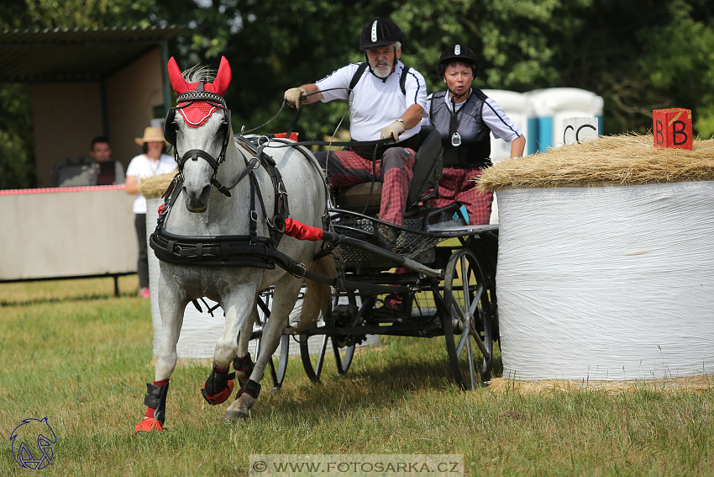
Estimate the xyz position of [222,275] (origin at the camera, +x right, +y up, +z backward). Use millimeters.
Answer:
(-697, -191, -8078)

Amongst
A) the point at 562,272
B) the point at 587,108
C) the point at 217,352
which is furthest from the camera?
the point at 587,108

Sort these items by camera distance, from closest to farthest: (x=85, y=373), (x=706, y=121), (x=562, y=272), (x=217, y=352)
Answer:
1. (x=217, y=352)
2. (x=562, y=272)
3. (x=85, y=373)
4. (x=706, y=121)

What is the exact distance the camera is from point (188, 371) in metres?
12.4

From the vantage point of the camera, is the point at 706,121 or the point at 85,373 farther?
the point at 706,121

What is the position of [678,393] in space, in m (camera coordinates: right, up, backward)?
(1.89, -0.91, -9.21)

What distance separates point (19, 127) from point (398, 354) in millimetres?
28747

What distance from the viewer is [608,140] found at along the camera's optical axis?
10.4 meters

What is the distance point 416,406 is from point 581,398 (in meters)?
1.16

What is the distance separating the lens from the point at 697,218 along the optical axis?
946cm

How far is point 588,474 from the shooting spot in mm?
6906

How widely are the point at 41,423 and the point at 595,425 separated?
348cm

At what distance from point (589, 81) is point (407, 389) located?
119 ft

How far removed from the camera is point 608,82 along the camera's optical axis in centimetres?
4578

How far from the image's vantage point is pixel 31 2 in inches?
1235

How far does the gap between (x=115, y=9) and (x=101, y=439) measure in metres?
24.7

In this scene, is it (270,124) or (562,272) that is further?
(270,124)

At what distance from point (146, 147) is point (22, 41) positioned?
278 cm

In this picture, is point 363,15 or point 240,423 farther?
point 363,15

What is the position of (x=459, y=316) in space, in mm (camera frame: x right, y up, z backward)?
(719, -546, -10914)

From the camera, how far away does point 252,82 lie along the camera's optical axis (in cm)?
4175

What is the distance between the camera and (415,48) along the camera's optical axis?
3978cm

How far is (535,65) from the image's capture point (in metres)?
39.2
